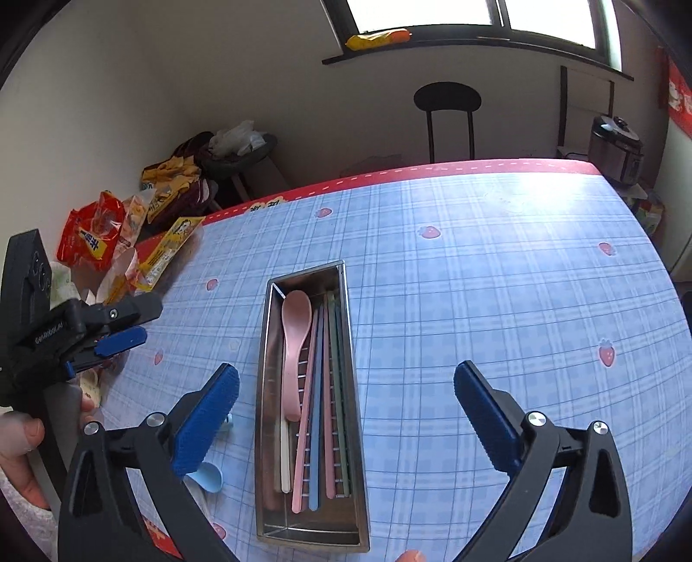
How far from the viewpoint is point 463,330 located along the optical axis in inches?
9.78

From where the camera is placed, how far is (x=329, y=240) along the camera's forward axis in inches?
15.30

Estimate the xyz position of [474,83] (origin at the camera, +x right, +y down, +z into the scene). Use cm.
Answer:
(53.6, -84.2, 75.3)

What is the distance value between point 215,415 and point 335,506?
7.09 inches

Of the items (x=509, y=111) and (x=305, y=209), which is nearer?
(x=305, y=209)

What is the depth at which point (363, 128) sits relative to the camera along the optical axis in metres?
1.010

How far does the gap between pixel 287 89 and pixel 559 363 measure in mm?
1236

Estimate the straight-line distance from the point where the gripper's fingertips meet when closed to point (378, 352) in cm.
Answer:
14.2

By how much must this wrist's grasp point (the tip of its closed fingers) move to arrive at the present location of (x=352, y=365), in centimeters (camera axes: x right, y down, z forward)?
(0.6, 2.9, 9.2)

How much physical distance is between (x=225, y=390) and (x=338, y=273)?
21.1 cm

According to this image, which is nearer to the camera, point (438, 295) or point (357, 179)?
point (438, 295)

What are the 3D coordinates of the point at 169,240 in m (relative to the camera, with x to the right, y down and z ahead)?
(-0.391, -0.107, 0.497)

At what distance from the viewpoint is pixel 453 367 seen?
23.0 cm

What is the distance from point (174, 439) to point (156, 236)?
2.703 feet

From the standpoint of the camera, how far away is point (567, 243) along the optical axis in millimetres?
257

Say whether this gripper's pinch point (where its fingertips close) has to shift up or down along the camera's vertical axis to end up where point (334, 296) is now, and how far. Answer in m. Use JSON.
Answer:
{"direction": "up", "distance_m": 0.026}

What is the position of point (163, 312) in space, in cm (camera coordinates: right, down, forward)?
(-34.7, 4.7, 42.4)

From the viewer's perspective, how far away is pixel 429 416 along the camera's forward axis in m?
0.211

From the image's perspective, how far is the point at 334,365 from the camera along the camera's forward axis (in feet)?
0.870

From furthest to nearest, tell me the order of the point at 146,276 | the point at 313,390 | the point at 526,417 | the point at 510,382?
1. the point at 146,276
2. the point at 313,390
3. the point at 510,382
4. the point at 526,417

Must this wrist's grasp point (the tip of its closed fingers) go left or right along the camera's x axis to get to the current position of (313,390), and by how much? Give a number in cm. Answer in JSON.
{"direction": "left", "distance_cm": 3.3}

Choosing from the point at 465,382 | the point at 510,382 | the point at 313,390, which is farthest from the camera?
the point at 313,390

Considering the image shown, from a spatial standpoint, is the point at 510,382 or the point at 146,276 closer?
the point at 510,382

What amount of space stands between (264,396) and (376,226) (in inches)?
10.64

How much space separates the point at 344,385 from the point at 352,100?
3.602 ft

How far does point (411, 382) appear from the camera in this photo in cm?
23.5

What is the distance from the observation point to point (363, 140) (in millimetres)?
1055
